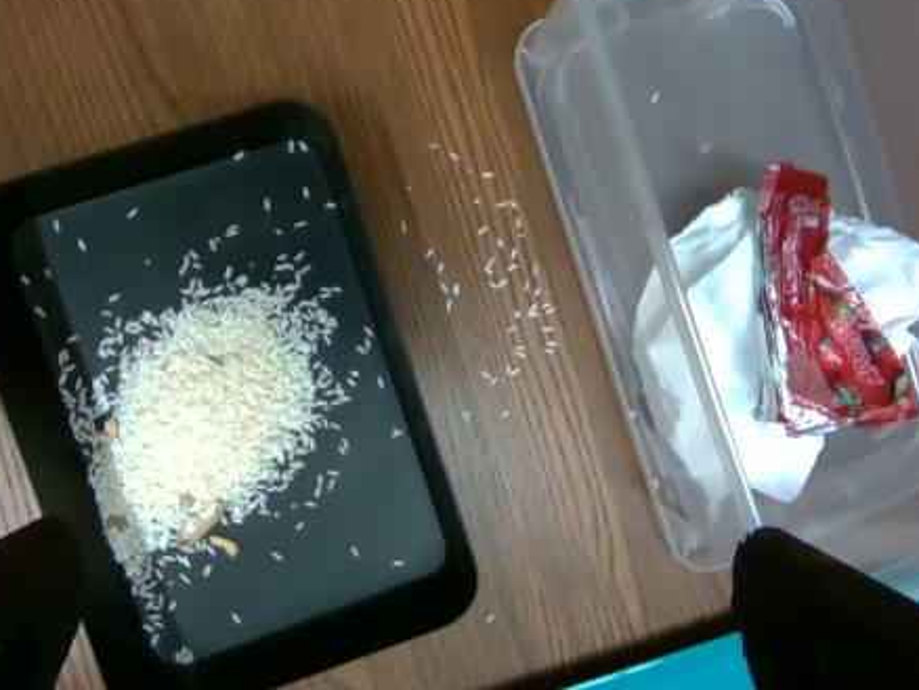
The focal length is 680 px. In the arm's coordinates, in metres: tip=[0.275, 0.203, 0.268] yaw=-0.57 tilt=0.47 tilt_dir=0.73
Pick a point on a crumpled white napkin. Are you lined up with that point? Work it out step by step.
Crumpled white napkin: at (729, 324)
Spot straight below the gripper: (344, 374)
Gap right in the picture ~ 0.194 m
Gap up in the picture ~ 0.028 m
Picture right, in the arm's axes = (cos(yaw), sin(yaw)) = (cos(-0.57), sin(-0.57)) = (0.842, -0.540)
Picture up, in the arm's axes = (-sin(yaw), cos(yaw)) = (0.540, 0.842)
Move = gap right * picture right + gap up * picture up = 0.194 * (0.842, -0.540) + 0.028 * (0.540, 0.842) = (0.178, -0.081) m
New position = tip + move = (0.275, 0.203) + (0.178, -0.081) = (0.453, 0.122) m
Length of the move = sqrt(0.178**2 + (-0.081)**2) = 0.196 m
Lined up (within 0.02 m)? 0.196 >= 0.02, so no
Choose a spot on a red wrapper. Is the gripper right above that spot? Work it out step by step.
Red wrapper: at (821, 303)
Spot straight below the gripper: (344, 374)
Gap right in the picture ~ 0.230 m
Gap up in the picture ~ 0.039 m
Picture right, in the arm's axes = (cos(yaw), sin(yaw)) = (cos(-0.57), sin(-0.57)) = (0.842, -0.540)
Picture up, in the arm's axes = (-sin(yaw), cos(yaw)) = (0.540, 0.842)
Move = gap right * picture right + gap up * picture up = 0.230 * (0.842, -0.540) + 0.039 * (0.540, 0.842) = (0.215, -0.091) m
New position = tip + move = (0.275, 0.203) + (0.215, -0.091) = (0.490, 0.112) m
Length of the move = sqrt(0.215**2 + (-0.091)**2) = 0.233 m
Lined up (within 0.02 m)? 0.233 >= 0.02, so no
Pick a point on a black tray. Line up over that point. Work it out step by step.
Black tray: at (13, 208)
Spot straight below the gripper: (344, 374)
Gap right in the picture ~ -0.163 m
Gap up in the picture ~ 0.083 m
Picture right, in the arm's axes = (cos(yaw), sin(yaw)) = (cos(-0.57), sin(-0.57)) = (0.842, -0.540)
Picture up, in the arm's axes = (-sin(yaw), cos(yaw)) = (0.540, 0.842)
Move = gap right * picture right + gap up * picture up = -0.163 * (0.842, -0.540) + 0.083 * (0.540, 0.842) = (-0.092, 0.158) m
New position = tip + move = (0.275, 0.203) + (-0.092, 0.158) = (0.183, 0.361) m
Length of the move = sqrt((-0.092)**2 + 0.158**2) = 0.183 m
Lined up before moving (within 0.02 m)? 0.183 >= 0.02, so no
